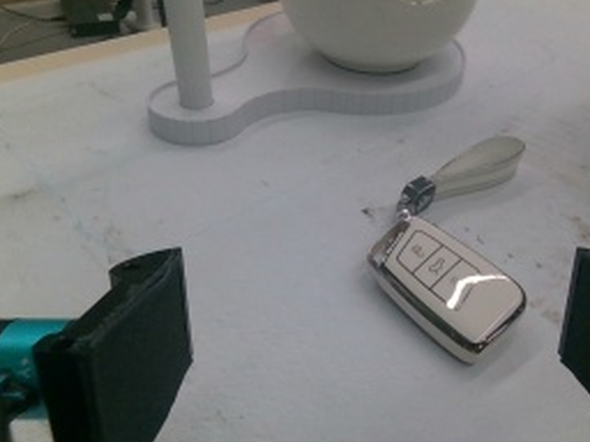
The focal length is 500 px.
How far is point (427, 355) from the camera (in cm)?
20.1
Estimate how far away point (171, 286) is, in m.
0.10
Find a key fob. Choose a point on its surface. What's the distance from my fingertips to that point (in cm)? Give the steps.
Where the fingertips would meet: pixel (374, 304), depth ≈ 11.4 cm
Key fob: pixel (462, 300), depth ≈ 20.0 cm
Forward = object depth − fingertip depth = 20.0 − 11.4 = 8.6 cm
Right of the fingertips ≈ 4.2 cm
Down from the fingertips ≈ 0.4 cm
Distance = √(forward² + right² + down²) = √(8.6² + 4.2² + 0.4²) = 9.6 cm
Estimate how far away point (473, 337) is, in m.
0.19
